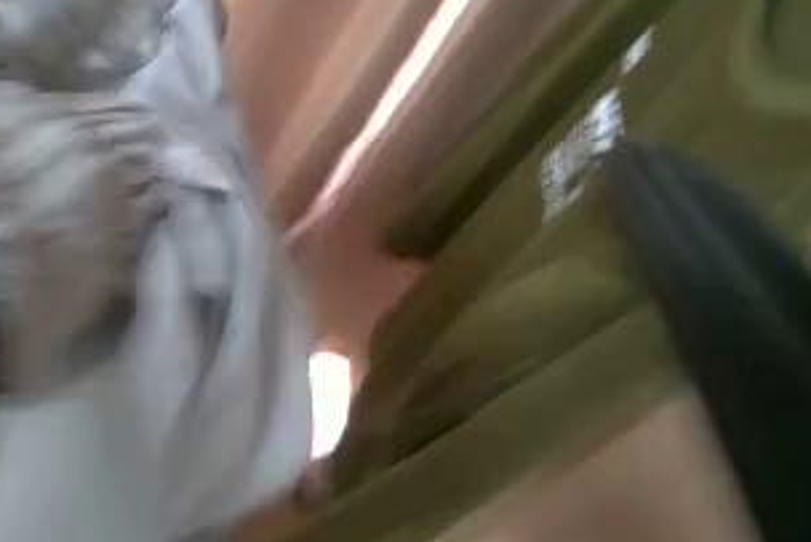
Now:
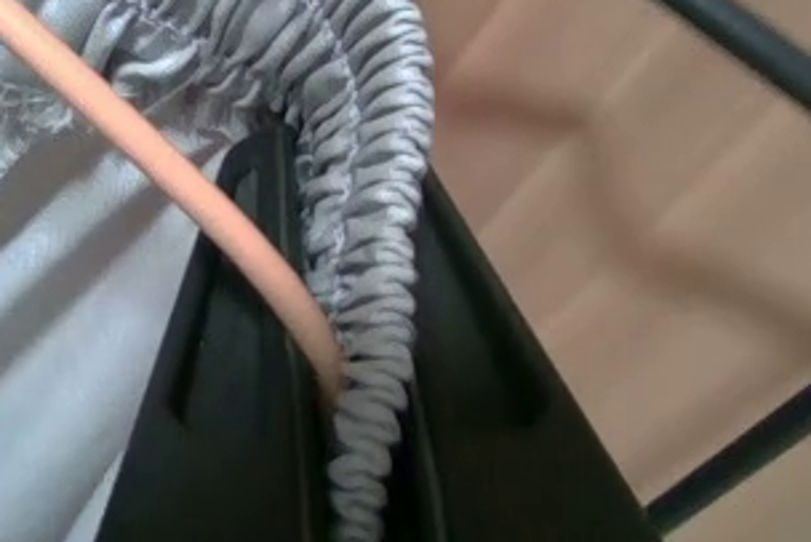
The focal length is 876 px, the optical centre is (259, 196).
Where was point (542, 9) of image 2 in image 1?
out of view
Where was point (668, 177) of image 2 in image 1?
out of view
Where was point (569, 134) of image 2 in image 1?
out of view
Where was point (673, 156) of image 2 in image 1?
out of view
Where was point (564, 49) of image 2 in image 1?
out of view
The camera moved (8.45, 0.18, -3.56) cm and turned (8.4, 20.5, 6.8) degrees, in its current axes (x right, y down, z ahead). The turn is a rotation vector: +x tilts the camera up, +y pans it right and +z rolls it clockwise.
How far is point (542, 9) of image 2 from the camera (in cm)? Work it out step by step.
Same point in image 1: out of view, so can't triangulate
Depth by eye ≈ 62.9 cm
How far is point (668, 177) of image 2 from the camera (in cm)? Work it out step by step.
Same point in image 1: out of view, so can't triangulate
Depth by eye ≈ 65.6 cm
